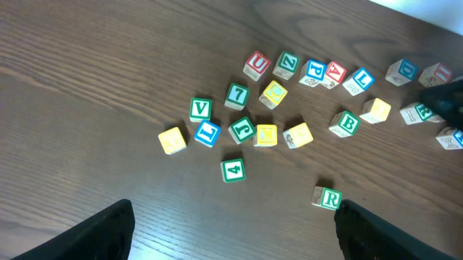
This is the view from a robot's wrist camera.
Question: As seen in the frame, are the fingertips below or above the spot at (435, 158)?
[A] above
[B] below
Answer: [B]

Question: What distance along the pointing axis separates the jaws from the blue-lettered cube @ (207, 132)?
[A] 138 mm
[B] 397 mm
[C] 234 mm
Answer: [C]

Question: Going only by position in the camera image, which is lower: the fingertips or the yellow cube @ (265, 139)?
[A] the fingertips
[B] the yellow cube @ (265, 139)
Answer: [A]

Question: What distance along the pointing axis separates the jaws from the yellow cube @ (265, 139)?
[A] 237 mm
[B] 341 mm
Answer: [A]

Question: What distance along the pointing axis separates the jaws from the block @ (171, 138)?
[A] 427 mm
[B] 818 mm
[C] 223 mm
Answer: [C]

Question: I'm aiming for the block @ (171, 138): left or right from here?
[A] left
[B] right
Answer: [A]

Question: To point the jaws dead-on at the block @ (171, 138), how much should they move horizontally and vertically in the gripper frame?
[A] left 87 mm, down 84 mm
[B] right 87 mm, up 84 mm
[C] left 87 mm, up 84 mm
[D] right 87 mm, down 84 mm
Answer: [A]

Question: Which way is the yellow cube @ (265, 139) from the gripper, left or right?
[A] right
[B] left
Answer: [A]

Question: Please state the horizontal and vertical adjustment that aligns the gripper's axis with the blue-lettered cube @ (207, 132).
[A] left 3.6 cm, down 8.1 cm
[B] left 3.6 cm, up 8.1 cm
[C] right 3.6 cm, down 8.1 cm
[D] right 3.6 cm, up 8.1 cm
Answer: [A]

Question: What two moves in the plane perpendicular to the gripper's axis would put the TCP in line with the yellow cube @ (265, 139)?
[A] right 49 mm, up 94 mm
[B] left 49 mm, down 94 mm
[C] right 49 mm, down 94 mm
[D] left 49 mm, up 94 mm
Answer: [C]

